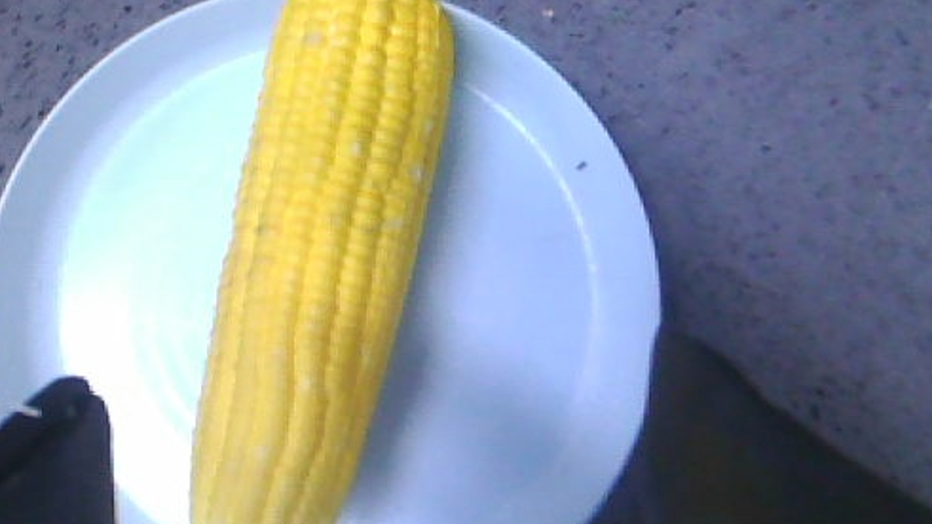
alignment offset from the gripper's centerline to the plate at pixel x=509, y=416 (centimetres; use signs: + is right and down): 3.6, 8.2
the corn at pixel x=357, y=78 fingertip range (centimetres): 13.0
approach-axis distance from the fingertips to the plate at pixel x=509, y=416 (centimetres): 12.3
